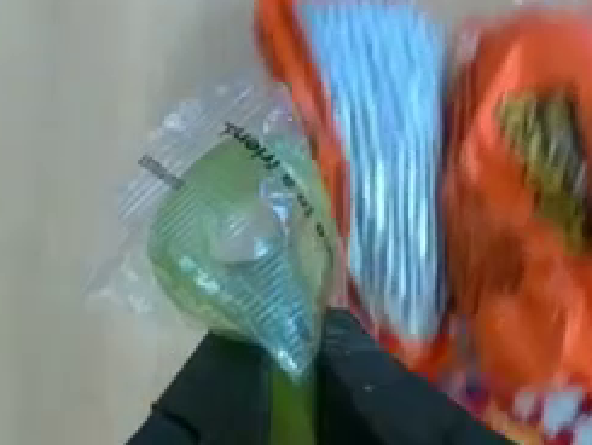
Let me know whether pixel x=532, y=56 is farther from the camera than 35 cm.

no

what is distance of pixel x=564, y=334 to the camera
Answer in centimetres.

It's roughly 12.9 cm from the lens.

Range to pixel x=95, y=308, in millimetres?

It's 160 mm away.

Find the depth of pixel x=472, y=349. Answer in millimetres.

It's about 136 mm away.

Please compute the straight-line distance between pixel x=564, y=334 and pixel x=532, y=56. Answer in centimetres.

That's roughly 4.9 cm.

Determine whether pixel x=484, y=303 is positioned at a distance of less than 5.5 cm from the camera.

no

